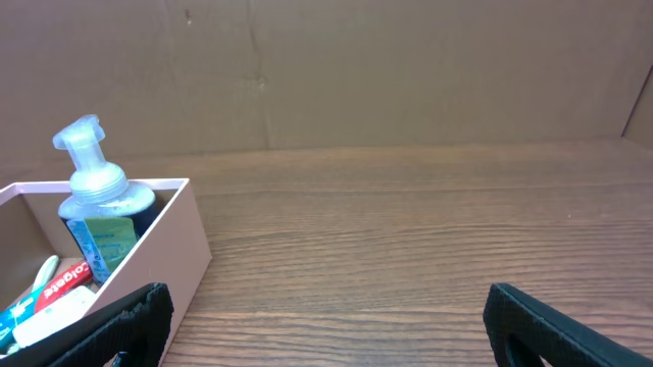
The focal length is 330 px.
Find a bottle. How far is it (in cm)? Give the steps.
Location: (107, 213)
Edges: (60, 217), (127, 181)
Size in pixels = sqrt((127 - 60)**2 + (217 - 181)**2) = 76 px
Actual size ~ 6.7 cm
Depth = focal length * actual size / size in pixels = 330 * 6.7 / 76 = 29.1 cm
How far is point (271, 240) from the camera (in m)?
0.40
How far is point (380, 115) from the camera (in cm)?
59.3
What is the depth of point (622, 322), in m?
0.28
